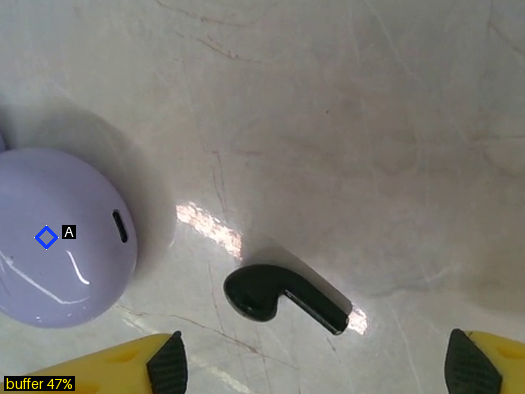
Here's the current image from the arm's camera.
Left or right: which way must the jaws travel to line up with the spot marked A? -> left
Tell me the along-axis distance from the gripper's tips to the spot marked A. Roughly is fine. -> 20 millimeters
